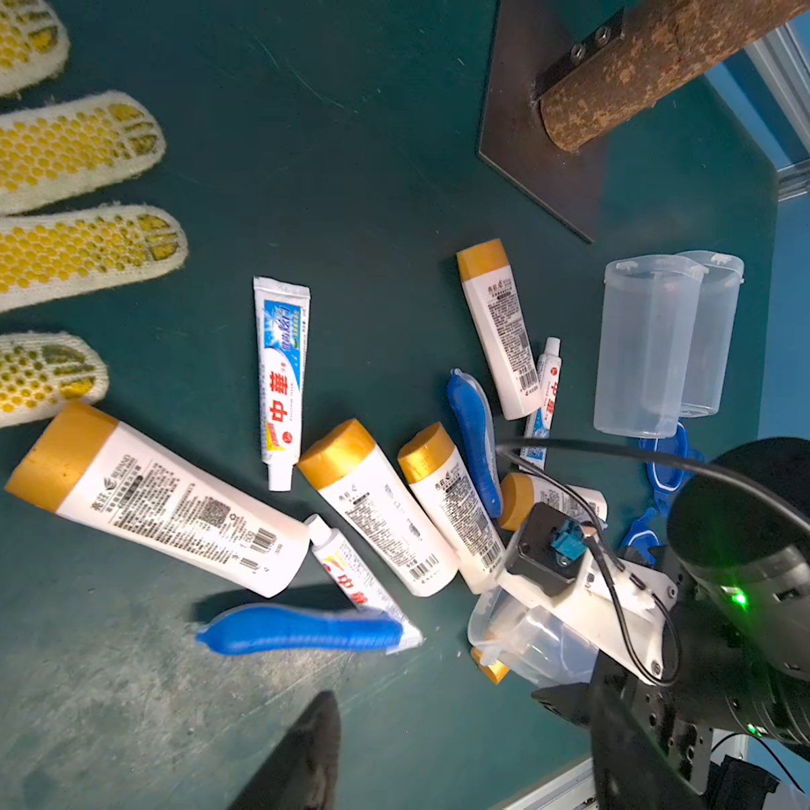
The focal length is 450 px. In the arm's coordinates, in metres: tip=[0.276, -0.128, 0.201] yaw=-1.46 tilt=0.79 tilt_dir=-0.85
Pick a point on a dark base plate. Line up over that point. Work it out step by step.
Dark base plate: pixel (528, 169)
Going straight down, the gripper lands at: (246, 536)
Offset right in the image ≈ 0.209 m
Offset up in the image ≈ 0.235 m
Image right, in the arm's axes = (cos(yaw), sin(yaw)) = (cos(-1.46), sin(-1.46)) = (0.111, -0.994)
Image up, in the arm's axes = (-sin(yaw), cos(yaw)) = (0.994, 0.111)
Move = offset right × image right + offset up × image up = 0.209 × (0.111, -0.994) + 0.235 × (0.994, 0.111) = (0.257, -0.182) m
Goal = tip + move = (0.276, -0.128) + (0.257, -0.182) = (0.533, -0.310) m
Distance to move = √(0.257² + (-0.182)²) = 0.315 m
Lined up already (within 0.02 m)? 0.315 ≥ 0.02, so no
